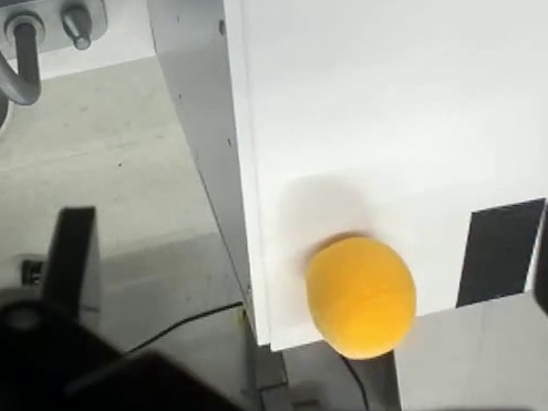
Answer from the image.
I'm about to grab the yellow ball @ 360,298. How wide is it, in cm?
About 6.3 cm.
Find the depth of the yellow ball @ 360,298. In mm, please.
Around 457 mm.
